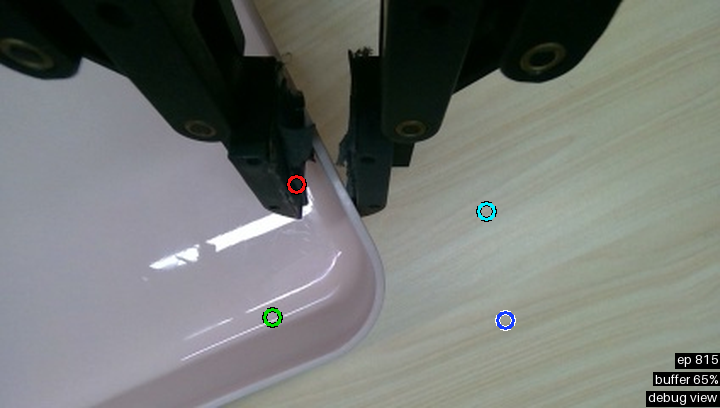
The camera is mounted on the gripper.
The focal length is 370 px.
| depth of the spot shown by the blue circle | 0.204 meters |
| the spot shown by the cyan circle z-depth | 0.197 meters |
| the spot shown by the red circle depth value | 0.101 meters |
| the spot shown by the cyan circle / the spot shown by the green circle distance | 0.124 meters |
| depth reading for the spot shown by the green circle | 0.186 meters |
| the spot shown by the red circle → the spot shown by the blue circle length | 0.158 meters |
